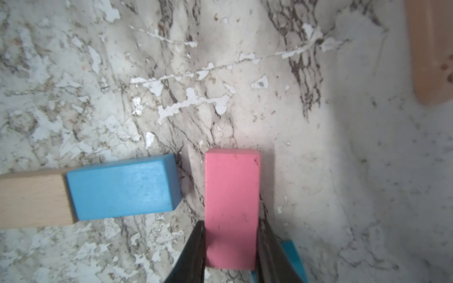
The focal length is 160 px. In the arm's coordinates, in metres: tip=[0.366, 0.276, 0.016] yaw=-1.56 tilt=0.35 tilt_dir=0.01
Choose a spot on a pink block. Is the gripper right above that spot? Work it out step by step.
Pink block: pixel (231, 208)
Spot straight below the gripper: (228, 231)
Error right in the image ≈ 0.002 m
Error up in the image ≈ 0.020 m
Image right, in the arm's axes = (cos(yaw), sin(yaw)) = (cos(-1.56), sin(-1.56)) = (0.011, -1.000)
Image up, in the arm's axes = (-sin(yaw), cos(yaw)) = (1.000, 0.011)
Move = error right · image right + error up · image up = 0.002 · (0.011, -1.000) + 0.020 · (1.000, 0.011) = (0.020, -0.002) m
Target = tip + move = (0.366, 0.276) + (0.020, -0.002) = (0.386, 0.274) m
Distance to move = √(0.020² + (-0.002)²) = 0.02010 m
Lined up (within 0.02 m)? 0.02010 ≥ 0.02, so no
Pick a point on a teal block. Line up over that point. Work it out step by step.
Teal block: pixel (291, 252)
Spot straight below the gripper: (228, 231)
Error right in the image ≈ 0.039 m
Error up in the image ≈ -0.012 m
Image right, in the arm's axes = (cos(yaw), sin(yaw)) = (cos(-1.56), sin(-1.56)) = (0.011, -1.000)
Image up, in the arm's axes = (-sin(yaw), cos(yaw)) = (1.000, 0.011)
Move = error right · image right + error up · image up = 0.039 · (0.011, -1.000) + (-0.012) · (1.000, 0.011) = (-0.012, -0.039) m
Target = tip + move = (0.366, 0.276) + (-0.012, -0.039) = (0.354, 0.237) m
Distance to move = √((-0.012)² + (-0.039)²) = 0.041 m
Lined up to begin with (within 0.02 m)? 0.041 ≥ 0.02, so no
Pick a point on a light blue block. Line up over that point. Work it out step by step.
Light blue block: pixel (123, 187)
Spot straight below the gripper: (228, 231)
Error right in the image ≈ -0.058 m
Error up in the image ≈ 0.028 m
Image right, in the arm's axes = (cos(yaw), sin(yaw)) = (cos(-1.56), sin(-1.56)) = (0.011, -1.000)
Image up, in the arm's axes = (-sin(yaw), cos(yaw)) = (1.000, 0.011)
Move = error right · image right + error up · image up = -0.058 · (0.011, -1.000) + 0.028 · (1.000, 0.011) = (0.027, 0.058) m
Target = tip + move = (0.366, 0.276) + (0.027, 0.058) = (0.393, 0.334) m
Distance to move = √(0.027² + 0.058²) = 0.064 m
Lined up to begin with (within 0.02 m)? 0.064 ≥ 0.02, so no
